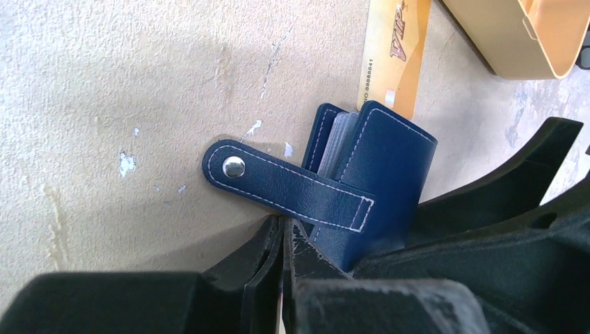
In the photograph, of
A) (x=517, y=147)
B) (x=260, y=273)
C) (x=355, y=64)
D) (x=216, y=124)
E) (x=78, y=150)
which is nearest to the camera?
(x=260, y=273)

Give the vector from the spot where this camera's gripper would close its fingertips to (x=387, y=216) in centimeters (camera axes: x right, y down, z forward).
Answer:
(5.4, 0.0, 0.9)

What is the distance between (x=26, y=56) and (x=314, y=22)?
0.112 m

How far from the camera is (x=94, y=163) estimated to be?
0.104 meters

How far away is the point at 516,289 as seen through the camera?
113 millimetres

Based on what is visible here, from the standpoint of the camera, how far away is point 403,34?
18.2 cm

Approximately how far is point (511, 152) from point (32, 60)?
0.373 m

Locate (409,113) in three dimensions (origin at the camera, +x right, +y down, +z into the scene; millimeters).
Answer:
(73, -38, 199)

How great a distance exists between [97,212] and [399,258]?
122 millimetres

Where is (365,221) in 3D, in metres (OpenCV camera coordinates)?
(0.033, 0.026, 0.148)

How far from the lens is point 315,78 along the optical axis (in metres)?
0.151

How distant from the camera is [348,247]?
5.79 inches

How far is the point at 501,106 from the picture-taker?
0.905ft

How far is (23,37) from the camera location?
8.8cm

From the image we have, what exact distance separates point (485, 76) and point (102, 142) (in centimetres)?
27.6

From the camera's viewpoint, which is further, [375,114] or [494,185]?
[494,185]

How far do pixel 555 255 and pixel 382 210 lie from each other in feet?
0.228

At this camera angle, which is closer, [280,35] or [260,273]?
[260,273]

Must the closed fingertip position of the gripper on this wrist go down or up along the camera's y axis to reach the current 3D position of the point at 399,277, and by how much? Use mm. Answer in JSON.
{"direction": "down", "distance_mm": 23}

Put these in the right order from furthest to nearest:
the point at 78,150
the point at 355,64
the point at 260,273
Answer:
the point at 355,64
the point at 78,150
the point at 260,273

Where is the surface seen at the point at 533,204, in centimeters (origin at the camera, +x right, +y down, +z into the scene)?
(12.8, 1.9, 16.2)

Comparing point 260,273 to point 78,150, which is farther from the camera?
point 78,150

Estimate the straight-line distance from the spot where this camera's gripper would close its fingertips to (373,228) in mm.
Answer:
47

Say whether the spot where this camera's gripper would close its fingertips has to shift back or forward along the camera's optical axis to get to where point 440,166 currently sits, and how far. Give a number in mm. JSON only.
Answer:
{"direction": "forward", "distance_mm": 85}

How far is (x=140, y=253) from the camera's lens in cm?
11.8

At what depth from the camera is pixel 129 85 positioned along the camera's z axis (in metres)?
0.106

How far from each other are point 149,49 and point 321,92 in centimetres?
8.1
